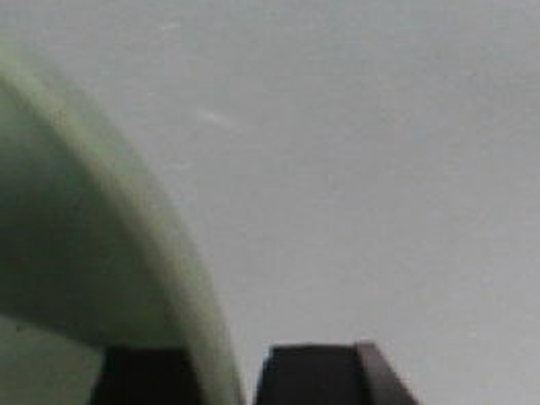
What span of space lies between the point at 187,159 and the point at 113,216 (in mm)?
22

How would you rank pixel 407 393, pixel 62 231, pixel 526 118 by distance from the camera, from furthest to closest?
pixel 526 118 → pixel 62 231 → pixel 407 393

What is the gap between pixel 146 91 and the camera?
9.21 inches

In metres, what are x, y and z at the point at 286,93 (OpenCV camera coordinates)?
(0.004, -0.025, 0.231)

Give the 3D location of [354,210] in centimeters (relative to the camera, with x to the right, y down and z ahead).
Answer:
(1.9, 0.2, 22.9)

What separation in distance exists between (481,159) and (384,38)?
3.5 cm

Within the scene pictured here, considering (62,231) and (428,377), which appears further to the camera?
(428,377)

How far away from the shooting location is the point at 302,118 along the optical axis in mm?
230

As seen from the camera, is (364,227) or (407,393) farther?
(364,227)

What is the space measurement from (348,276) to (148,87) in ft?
0.208

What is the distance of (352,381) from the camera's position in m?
0.111

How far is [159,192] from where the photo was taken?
0.763ft

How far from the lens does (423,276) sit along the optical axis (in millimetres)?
228

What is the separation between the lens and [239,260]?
0.232 meters

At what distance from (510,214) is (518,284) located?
15 mm

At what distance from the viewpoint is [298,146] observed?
23.0 cm

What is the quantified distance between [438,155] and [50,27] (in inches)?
3.75

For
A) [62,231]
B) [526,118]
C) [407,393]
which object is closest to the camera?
[407,393]

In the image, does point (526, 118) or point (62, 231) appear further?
point (526, 118)

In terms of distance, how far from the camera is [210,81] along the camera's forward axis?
232 millimetres

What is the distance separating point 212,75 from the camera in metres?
0.232

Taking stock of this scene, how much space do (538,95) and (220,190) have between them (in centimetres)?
7.4

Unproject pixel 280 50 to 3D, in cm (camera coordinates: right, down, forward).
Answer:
(0.2, -3.5, 23.1)
